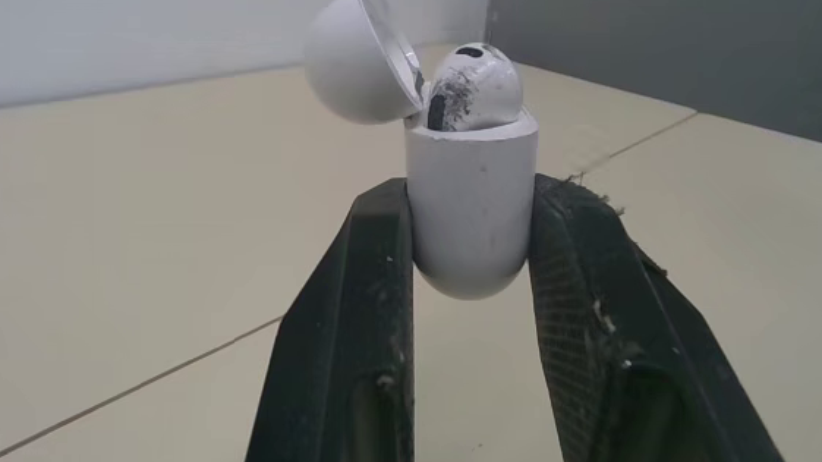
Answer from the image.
required jaw opening for the lid near [361, 66] (cm): 1.6
the lid near [361, 66] distance from lens (cm): 7.9
